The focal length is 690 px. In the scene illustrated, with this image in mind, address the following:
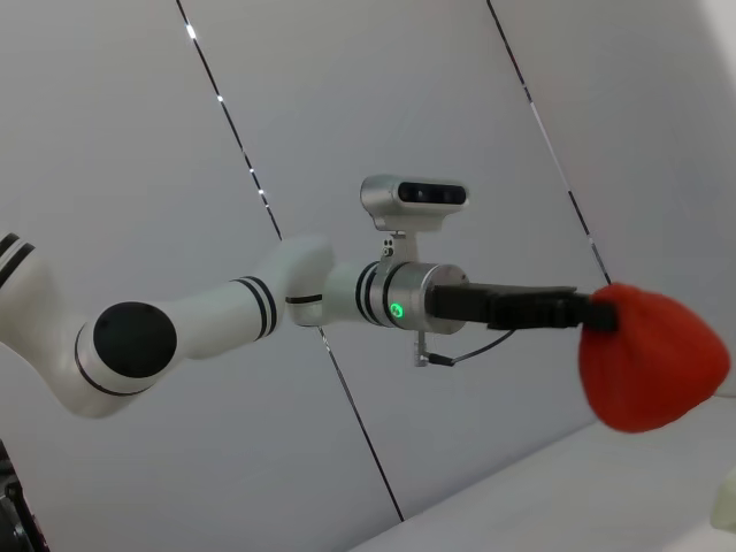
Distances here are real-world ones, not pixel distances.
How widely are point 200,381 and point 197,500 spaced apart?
15.1 cm

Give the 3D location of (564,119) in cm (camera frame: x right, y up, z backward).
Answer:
(25.4, 21.4, -94.4)

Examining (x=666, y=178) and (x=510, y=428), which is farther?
(x=510, y=428)

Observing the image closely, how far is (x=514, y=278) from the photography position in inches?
38.98

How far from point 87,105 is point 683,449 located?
815 millimetres

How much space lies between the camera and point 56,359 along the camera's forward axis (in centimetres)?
47.7

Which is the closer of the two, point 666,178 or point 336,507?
point 666,178

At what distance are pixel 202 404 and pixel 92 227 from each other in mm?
265

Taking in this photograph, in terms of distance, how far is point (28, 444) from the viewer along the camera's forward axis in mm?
861

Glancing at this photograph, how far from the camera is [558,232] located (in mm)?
999

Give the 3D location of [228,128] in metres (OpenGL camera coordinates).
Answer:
(-0.195, 0.197, -0.922)

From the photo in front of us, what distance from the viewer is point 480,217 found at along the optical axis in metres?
0.985

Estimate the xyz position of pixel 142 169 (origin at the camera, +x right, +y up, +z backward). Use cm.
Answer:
(-30.0, 13.9, -89.9)

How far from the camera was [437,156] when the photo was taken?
0.978 metres

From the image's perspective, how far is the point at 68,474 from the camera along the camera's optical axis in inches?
34.19

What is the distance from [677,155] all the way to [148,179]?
0.637 meters

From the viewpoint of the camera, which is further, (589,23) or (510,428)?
(510,428)

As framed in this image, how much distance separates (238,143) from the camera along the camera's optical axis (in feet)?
3.041

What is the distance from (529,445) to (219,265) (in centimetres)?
49.6

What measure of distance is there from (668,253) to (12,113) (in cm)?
82.8

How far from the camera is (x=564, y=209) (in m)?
1.000
